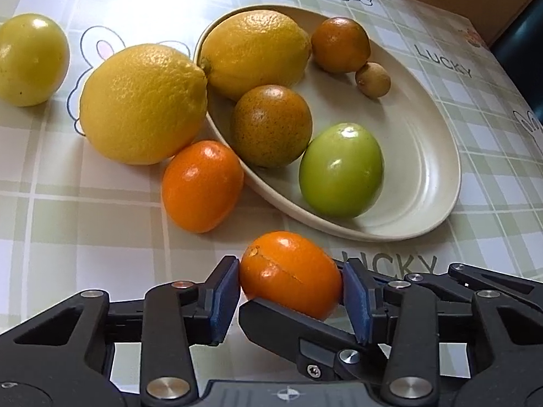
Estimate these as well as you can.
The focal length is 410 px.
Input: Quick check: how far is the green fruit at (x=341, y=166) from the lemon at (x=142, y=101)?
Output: It comes to 9.8 cm.
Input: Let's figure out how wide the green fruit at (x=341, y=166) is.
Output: 4.3 cm or so.
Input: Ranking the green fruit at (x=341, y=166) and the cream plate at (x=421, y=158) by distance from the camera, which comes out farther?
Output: That's the cream plate.
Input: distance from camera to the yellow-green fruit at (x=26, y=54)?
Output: Roughly 15.9 cm.
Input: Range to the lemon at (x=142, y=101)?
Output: The camera is 15.8 cm from the lemon at (x=142, y=101).
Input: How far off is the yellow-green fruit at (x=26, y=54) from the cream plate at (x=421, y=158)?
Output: Looks like 26.0 cm.
